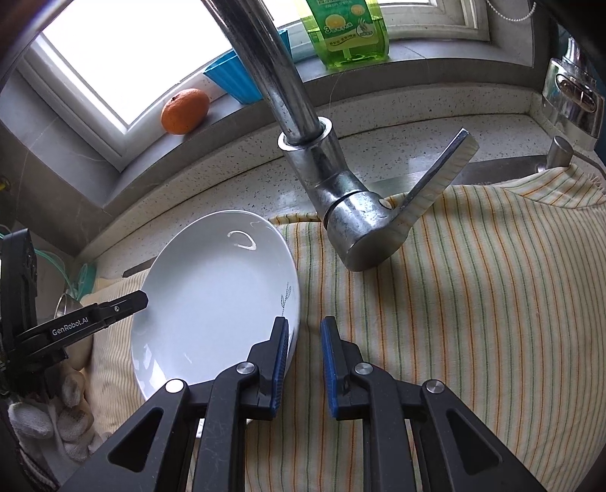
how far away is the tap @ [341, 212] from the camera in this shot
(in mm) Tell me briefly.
I'd say 128 mm.
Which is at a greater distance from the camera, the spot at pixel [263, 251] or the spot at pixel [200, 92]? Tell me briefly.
It's the spot at pixel [200, 92].
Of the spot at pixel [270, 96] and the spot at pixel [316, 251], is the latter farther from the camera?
yes
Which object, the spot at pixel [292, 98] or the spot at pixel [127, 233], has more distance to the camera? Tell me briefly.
That would be the spot at pixel [127, 233].
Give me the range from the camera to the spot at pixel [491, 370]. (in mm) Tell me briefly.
Around 94 mm.
